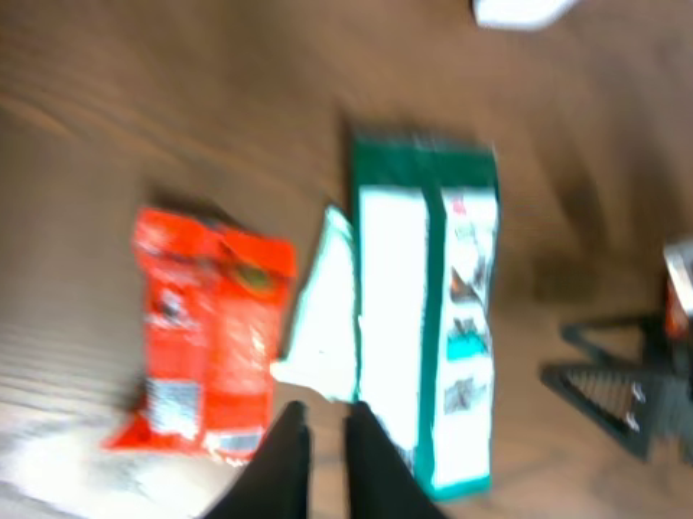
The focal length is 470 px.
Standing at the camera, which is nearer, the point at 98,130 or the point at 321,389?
the point at 98,130

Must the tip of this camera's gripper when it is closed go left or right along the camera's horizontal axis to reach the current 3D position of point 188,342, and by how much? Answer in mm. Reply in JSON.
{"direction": "left", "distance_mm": 94}

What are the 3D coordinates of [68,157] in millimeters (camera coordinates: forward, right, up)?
(300, -184, 68)

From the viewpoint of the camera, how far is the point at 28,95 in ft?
0.954

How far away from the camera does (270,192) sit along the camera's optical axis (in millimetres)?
356

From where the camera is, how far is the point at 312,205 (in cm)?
36.9

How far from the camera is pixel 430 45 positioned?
41.8 centimetres

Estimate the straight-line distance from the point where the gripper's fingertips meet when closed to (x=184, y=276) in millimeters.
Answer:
223

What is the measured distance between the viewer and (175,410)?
282 mm

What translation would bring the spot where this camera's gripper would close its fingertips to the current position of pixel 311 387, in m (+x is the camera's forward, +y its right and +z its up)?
(0.266, -0.022, -0.065)

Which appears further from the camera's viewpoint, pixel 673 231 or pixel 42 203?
pixel 673 231

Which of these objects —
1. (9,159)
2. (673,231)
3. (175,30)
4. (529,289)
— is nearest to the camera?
(9,159)

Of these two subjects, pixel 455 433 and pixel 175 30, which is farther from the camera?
pixel 455 433

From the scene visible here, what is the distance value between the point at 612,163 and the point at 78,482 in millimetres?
561

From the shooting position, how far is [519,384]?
44.8cm

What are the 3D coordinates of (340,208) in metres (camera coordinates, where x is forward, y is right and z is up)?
(0.378, -0.006, 0.041)

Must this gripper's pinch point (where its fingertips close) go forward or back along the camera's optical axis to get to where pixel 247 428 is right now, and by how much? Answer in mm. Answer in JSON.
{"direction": "forward", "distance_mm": 223}

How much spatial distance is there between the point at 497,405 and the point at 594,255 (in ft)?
0.616

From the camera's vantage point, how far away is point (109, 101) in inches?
12.22

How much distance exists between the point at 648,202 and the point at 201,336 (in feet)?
1.626

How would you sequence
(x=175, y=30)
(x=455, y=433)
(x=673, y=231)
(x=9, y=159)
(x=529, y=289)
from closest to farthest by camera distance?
(x=9, y=159) < (x=175, y=30) < (x=455, y=433) < (x=529, y=289) < (x=673, y=231)

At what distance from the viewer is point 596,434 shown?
488 mm

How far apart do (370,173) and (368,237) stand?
5.1cm

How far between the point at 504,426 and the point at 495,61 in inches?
13.44

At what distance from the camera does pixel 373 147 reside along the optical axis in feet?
1.222

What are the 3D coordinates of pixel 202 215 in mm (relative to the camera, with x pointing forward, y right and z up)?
(335, -104, 32)

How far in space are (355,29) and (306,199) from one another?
151 millimetres
